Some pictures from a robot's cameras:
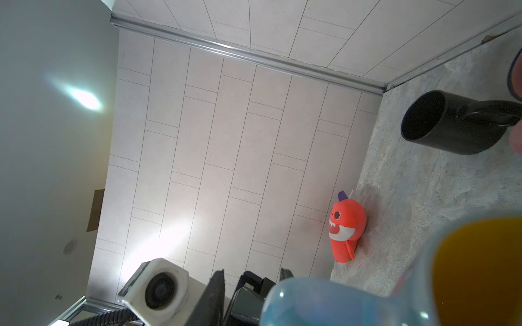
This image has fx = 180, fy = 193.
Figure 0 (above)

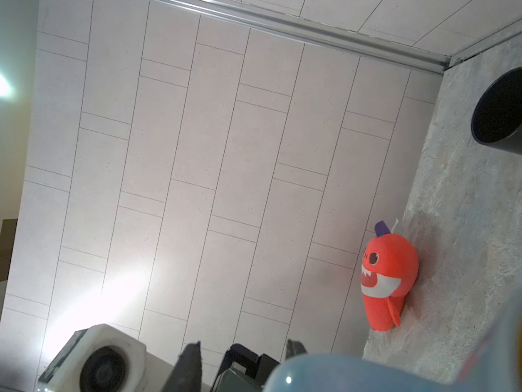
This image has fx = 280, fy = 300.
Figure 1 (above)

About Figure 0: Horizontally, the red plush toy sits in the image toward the right.
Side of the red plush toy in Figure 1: right.
